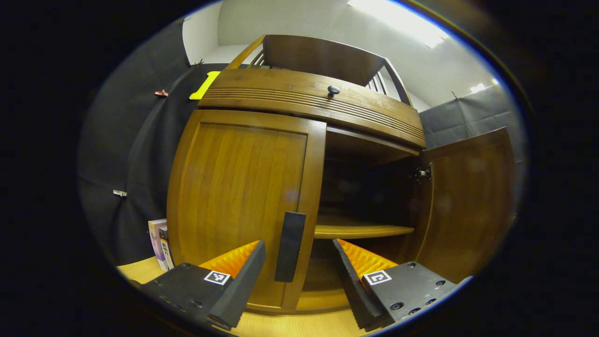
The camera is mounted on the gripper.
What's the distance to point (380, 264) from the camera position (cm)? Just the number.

7.4

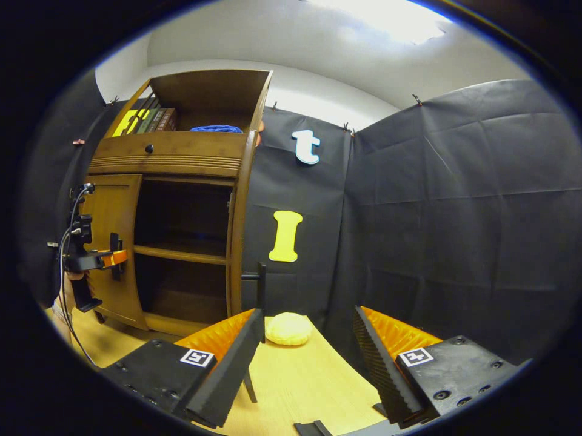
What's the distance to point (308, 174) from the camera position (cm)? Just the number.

116.1

